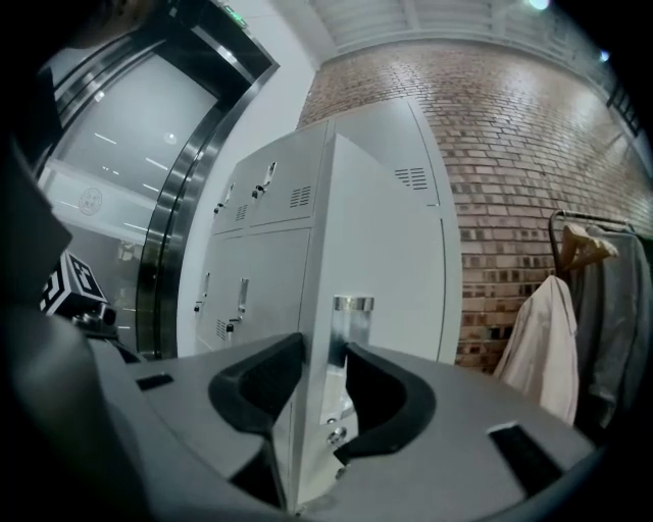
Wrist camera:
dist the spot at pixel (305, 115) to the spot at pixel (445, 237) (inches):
74.5
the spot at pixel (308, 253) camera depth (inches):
14.4
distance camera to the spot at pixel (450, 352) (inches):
7.9
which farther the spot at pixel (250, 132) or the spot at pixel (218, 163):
spot at pixel (250, 132)
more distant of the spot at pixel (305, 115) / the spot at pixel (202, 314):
spot at pixel (305, 115)
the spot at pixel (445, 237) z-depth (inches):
9.6
